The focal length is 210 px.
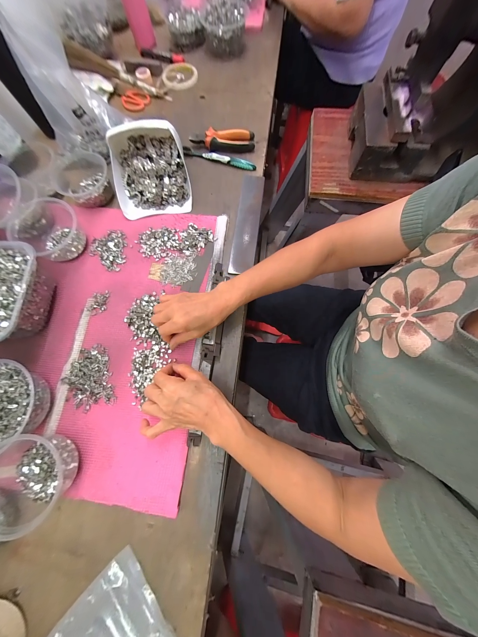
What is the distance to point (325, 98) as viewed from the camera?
3.426ft

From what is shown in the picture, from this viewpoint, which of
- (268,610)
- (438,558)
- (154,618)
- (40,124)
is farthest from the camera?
(268,610)

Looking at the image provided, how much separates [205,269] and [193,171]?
270mm

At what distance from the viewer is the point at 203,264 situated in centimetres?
41.2

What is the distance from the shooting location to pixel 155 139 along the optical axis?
0.437 metres

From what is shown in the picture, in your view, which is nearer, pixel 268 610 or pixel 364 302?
pixel 364 302

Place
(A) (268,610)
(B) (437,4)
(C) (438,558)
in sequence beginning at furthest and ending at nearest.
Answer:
(A) (268,610), (B) (437,4), (C) (438,558)

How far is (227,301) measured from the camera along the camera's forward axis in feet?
1.062

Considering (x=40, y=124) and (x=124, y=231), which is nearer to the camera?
(x=124, y=231)

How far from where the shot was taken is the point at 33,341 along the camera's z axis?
0.371 m

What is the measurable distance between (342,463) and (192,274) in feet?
2.882

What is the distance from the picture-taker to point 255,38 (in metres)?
0.640

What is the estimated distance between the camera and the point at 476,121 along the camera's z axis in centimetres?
40.8

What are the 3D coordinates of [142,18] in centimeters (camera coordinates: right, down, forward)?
(-28.3, -87.8, 60.6)

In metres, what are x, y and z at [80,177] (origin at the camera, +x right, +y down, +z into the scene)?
(-0.377, -0.337, 0.493)

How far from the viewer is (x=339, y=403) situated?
415 mm

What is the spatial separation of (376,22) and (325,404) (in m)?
1.168

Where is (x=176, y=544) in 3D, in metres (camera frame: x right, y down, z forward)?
(-0.091, 0.325, 0.299)

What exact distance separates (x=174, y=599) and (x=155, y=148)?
2.489 ft

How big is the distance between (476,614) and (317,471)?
0.148 meters

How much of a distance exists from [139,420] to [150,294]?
0.716 ft

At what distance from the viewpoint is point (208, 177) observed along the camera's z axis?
0.489 m

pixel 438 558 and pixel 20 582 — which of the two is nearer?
pixel 438 558
